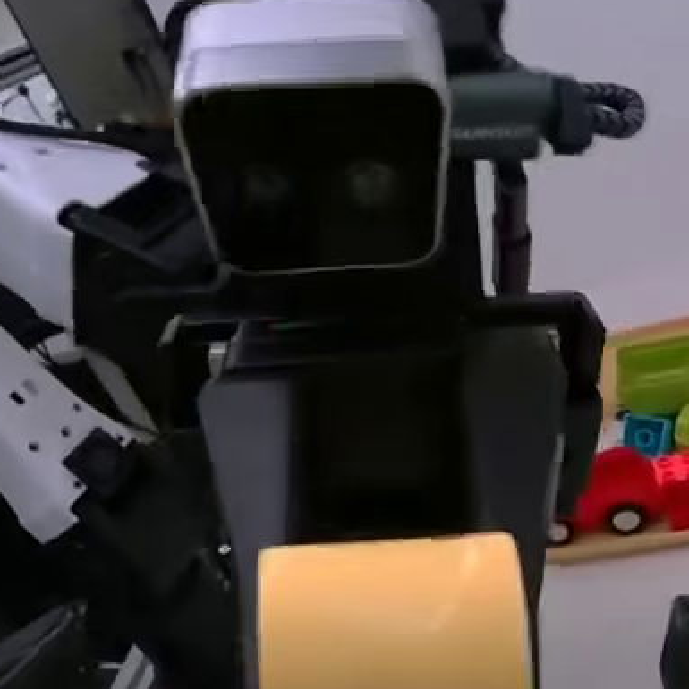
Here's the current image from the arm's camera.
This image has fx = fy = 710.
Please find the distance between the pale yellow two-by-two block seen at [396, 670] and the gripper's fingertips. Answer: 1.5 cm
